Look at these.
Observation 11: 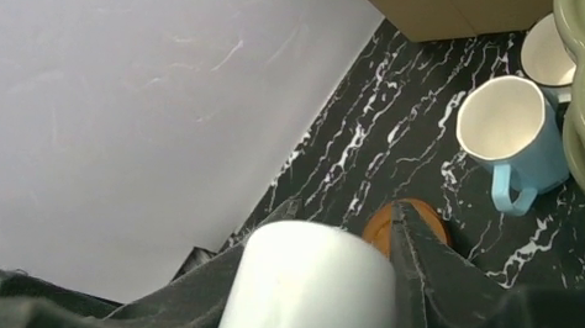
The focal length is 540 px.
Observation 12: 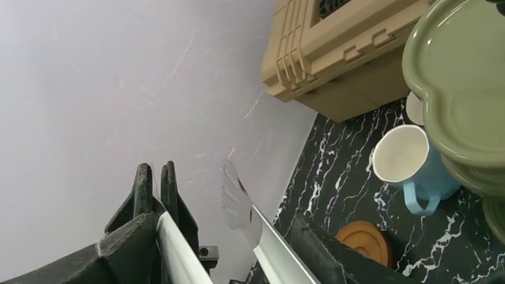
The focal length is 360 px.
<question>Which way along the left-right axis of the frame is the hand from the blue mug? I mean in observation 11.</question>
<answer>left</answer>
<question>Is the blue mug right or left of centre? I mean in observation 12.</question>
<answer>right</answer>
